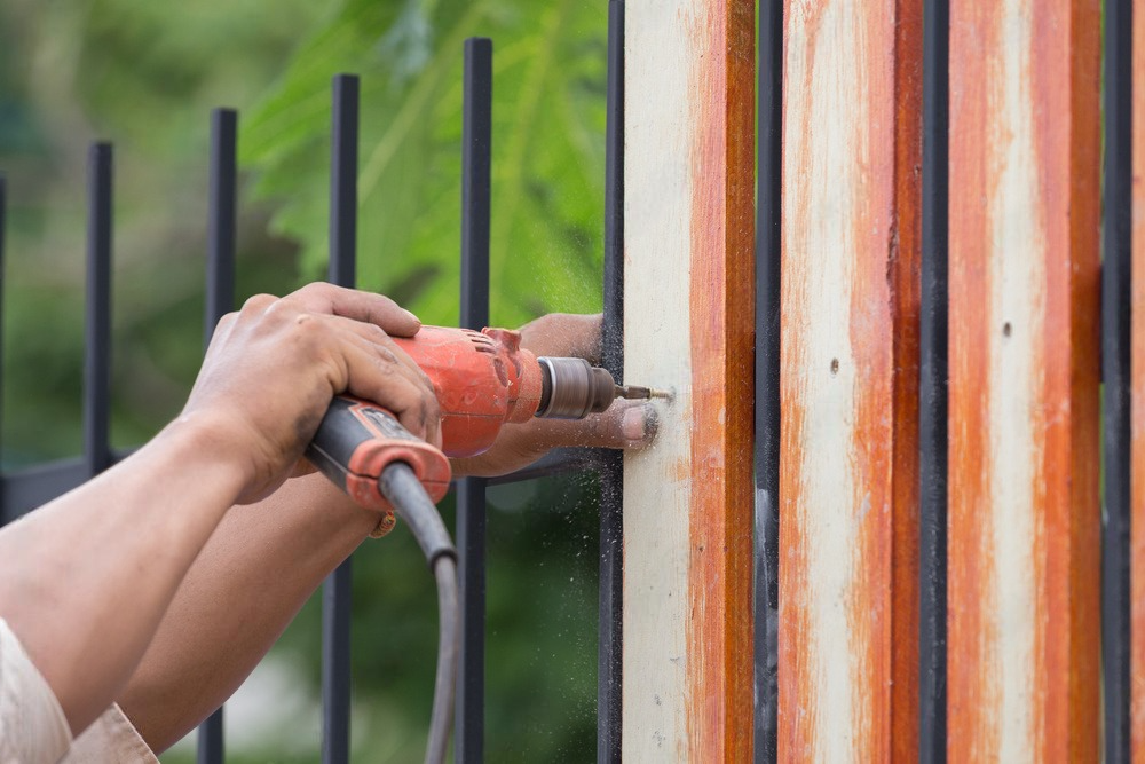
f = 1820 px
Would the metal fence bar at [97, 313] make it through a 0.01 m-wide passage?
no
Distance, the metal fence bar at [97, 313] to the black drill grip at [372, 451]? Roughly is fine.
Roughly 0.7 m in a straight line.
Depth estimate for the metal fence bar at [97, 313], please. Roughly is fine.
Maybe 1.7 m.
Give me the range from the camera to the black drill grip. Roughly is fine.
It's about 1.1 m away.
